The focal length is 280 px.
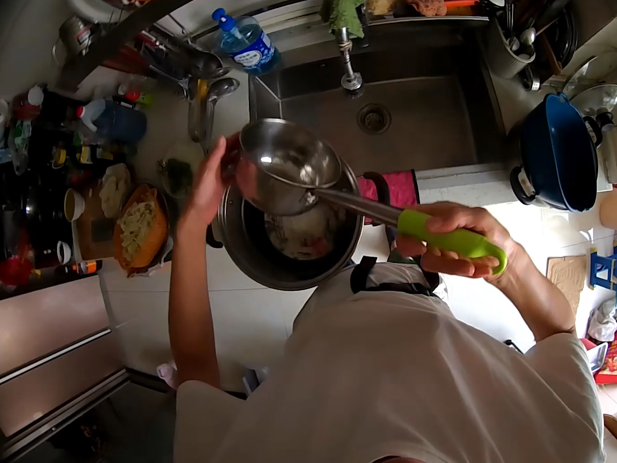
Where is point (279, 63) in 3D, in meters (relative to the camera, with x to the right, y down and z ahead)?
(-0.097, -0.460, 0.667)

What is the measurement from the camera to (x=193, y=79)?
673 mm

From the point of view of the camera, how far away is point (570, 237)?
130.6 cm

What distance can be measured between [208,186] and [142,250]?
0.492m

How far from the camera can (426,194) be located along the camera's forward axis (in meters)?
0.619

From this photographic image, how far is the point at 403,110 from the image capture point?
3.252 feet

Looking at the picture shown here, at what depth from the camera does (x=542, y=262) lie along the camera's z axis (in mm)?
1176

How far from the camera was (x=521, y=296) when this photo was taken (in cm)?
25.2

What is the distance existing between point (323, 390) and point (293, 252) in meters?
0.444

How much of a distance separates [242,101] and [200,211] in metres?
0.503

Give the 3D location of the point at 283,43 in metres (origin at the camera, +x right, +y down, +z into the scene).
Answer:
(-0.092, -0.529, 0.656)

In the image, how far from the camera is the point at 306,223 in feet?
1.990

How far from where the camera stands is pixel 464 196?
59.6 centimetres

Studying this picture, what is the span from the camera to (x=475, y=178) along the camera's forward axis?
0.576 meters

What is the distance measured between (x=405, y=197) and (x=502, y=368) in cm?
47.1

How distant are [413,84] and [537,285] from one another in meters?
0.857

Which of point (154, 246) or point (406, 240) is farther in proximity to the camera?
point (154, 246)

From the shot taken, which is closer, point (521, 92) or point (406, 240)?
point (406, 240)

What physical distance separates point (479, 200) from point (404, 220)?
0.472 metres

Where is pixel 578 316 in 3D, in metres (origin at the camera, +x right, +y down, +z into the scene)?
(1.699, 0.576, 1.078)
